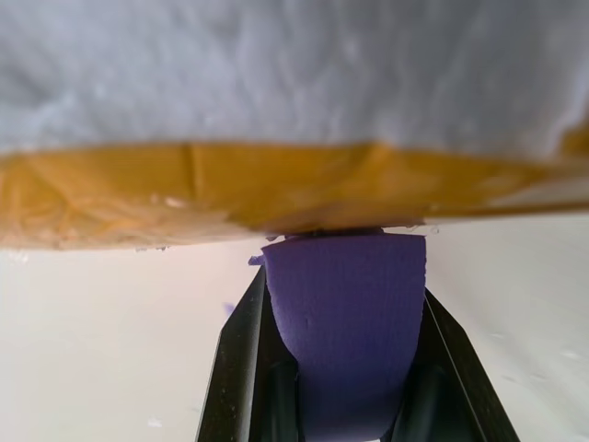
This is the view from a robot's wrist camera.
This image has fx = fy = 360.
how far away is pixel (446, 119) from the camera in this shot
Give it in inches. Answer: 2.4in
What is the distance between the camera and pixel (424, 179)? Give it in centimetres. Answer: 6.7cm
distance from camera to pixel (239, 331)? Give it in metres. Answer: 0.068m
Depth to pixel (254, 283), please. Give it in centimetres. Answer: 7.8cm
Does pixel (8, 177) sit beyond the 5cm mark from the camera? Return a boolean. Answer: true
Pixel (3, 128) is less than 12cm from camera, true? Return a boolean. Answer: true
